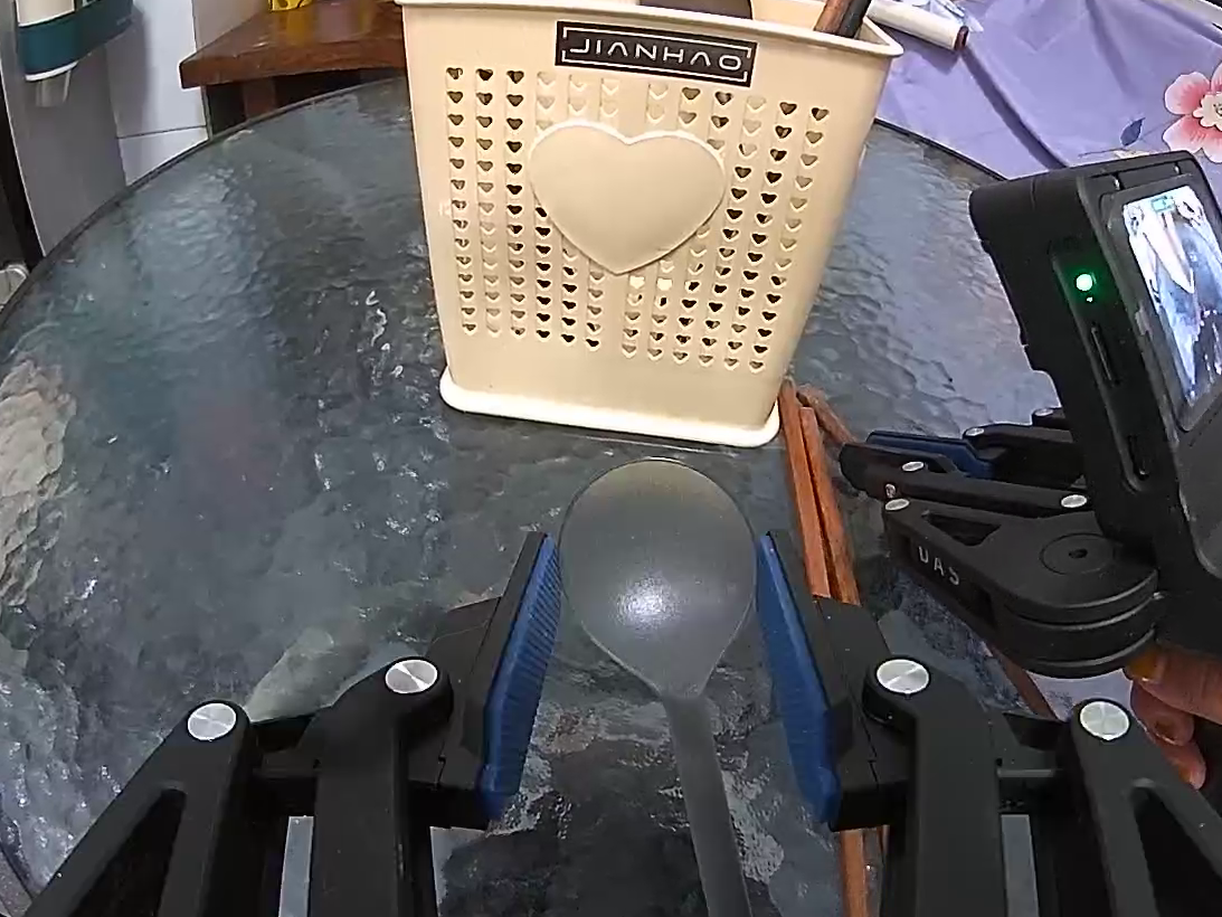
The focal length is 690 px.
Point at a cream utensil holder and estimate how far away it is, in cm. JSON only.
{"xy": [640, 213], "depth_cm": 19.9}
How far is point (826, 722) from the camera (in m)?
0.07
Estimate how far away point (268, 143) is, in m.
0.45
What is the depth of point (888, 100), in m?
0.79
